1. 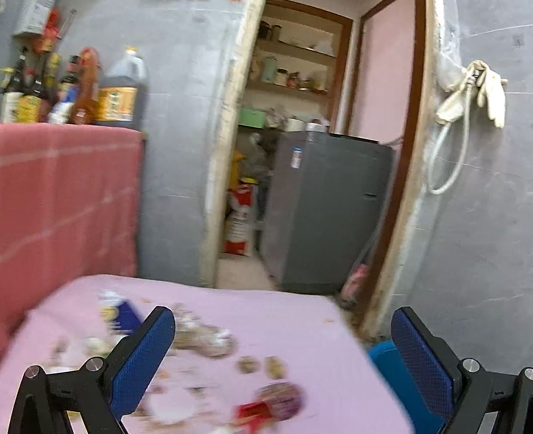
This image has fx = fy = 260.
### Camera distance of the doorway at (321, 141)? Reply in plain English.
About 113.0 cm from the camera.

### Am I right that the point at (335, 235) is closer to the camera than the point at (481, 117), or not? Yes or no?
No.

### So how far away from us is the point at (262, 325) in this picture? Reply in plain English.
The depth is 33.0 cm.

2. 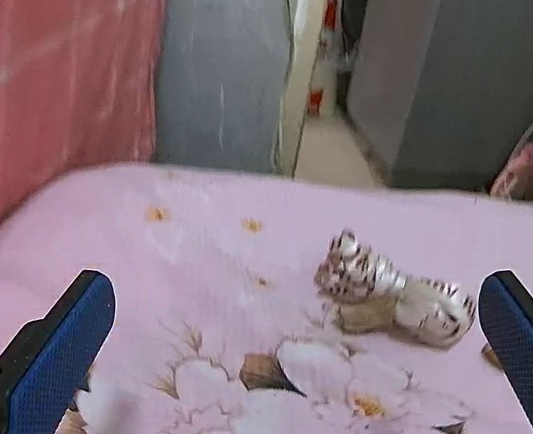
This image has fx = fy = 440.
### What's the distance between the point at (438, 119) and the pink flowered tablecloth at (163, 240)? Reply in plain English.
Around 107.6 cm.

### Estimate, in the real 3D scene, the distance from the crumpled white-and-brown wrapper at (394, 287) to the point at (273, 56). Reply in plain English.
Approximately 52.6 cm.

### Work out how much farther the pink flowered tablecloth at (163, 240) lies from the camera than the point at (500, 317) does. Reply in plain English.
That's about 16.3 cm.

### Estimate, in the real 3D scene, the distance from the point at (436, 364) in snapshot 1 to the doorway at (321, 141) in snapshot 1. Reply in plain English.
approx 115.8 cm

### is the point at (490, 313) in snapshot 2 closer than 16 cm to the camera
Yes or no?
Yes.

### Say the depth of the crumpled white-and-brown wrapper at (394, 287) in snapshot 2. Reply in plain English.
Roughly 23.1 cm.

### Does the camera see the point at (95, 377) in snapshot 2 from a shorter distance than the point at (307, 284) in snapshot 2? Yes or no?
Yes.

